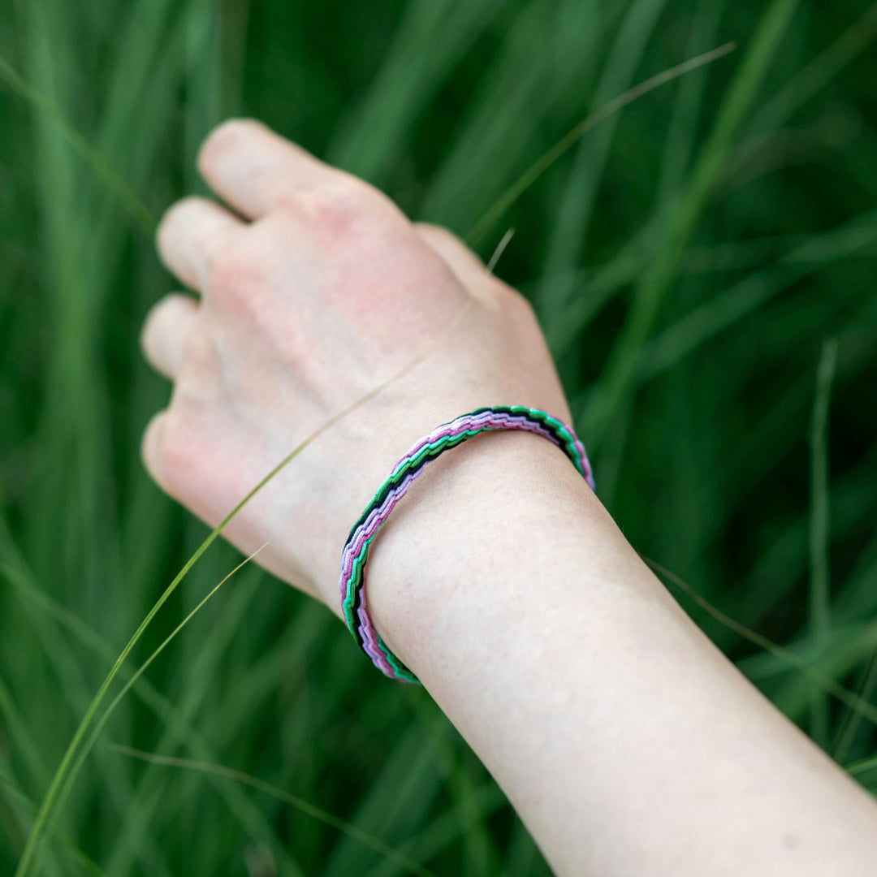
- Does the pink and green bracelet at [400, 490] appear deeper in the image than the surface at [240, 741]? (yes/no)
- no
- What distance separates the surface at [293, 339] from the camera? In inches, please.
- 12.7 inches
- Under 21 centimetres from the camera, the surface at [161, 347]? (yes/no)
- no
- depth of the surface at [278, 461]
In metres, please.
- 0.318 metres
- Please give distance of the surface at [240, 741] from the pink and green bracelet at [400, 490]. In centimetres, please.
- 14.5 centimetres
